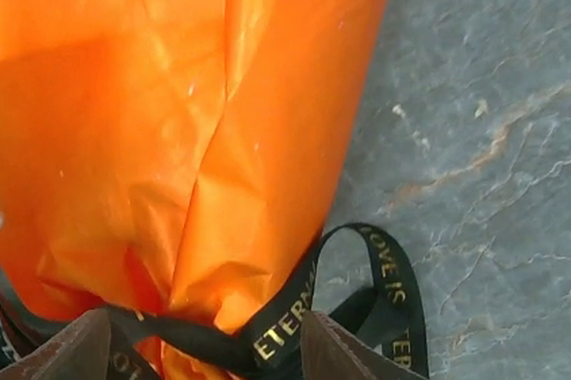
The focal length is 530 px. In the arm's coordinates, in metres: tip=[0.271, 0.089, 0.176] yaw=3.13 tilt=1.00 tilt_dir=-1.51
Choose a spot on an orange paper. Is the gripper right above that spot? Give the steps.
Orange paper: pixel (149, 88)
Spot straight below the gripper: (232, 321)
Gap right in the picture ≈ -0.037 m
Gap up in the picture ≈ 0.114 m
Picture right, in the arm's axes = (cos(yaw), sin(yaw)) = (cos(3.13), sin(3.13)) = (-1.000, 0.012)
Picture up, in the arm's axes = (-sin(yaw), cos(yaw)) = (-0.012, -1.000)
Move = gap right × picture right + gap up × picture up = -0.037 × (-1.000, 0.012) + 0.114 × (-0.012, -1.000) = (0.036, -0.114) m
Goal = tip + move = (0.271, 0.089) + (0.036, -0.114) = (0.307, -0.025) m
Length of the move = √(0.036² + (-0.114)²) = 0.120 m
Lined up (within 0.02 m)? 0.120 ≥ 0.02, so no
